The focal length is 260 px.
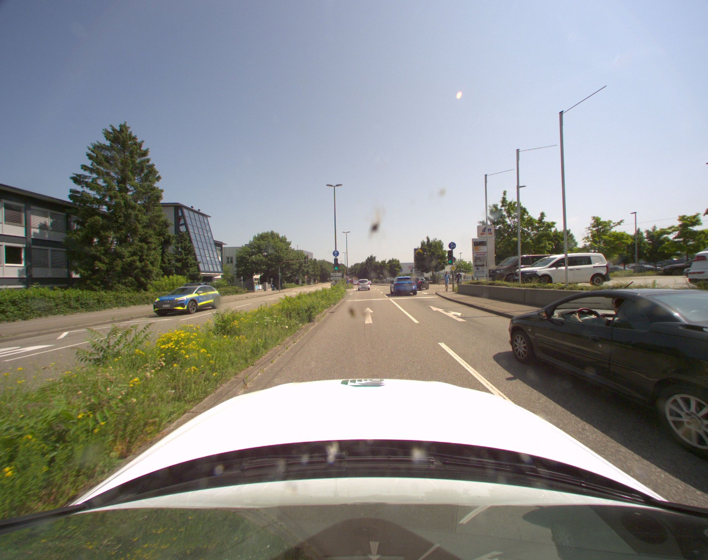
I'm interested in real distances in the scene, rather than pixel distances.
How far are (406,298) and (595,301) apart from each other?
573 inches

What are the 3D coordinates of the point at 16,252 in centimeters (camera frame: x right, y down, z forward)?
(-3469, -257, 2683)

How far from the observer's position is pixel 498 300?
14002 millimetres

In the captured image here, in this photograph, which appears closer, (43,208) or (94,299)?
(94,299)

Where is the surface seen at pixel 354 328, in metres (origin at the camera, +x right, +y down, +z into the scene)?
(-0.14, 1.53, 8.14)

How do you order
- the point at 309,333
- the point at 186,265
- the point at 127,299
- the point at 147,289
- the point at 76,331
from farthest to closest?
the point at 186,265
the point at 147,289
the point at 127,299
the point at 76,331
the point at 309,333

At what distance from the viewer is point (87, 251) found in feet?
76.1

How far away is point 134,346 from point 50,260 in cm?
3326

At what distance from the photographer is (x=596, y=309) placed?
3.67 m

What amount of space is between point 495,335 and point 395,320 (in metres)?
3.52

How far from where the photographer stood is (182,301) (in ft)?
48.8

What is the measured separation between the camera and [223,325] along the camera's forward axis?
6.73 meters

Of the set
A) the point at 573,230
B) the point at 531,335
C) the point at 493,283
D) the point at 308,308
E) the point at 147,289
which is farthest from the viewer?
the point at 573,230

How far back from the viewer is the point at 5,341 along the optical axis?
28.8ft

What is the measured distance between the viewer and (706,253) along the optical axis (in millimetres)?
6615

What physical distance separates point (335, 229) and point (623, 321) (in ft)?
73.4

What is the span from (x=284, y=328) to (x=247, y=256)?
66.7 meters

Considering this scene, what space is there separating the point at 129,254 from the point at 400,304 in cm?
2660

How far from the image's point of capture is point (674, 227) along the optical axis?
95.6 ft

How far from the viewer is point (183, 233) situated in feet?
107

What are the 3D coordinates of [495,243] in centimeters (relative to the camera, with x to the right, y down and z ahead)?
(1431, -359, 2776)

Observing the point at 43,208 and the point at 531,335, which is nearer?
the point at 531,335

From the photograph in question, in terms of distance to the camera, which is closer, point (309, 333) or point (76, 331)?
point (309, 333)
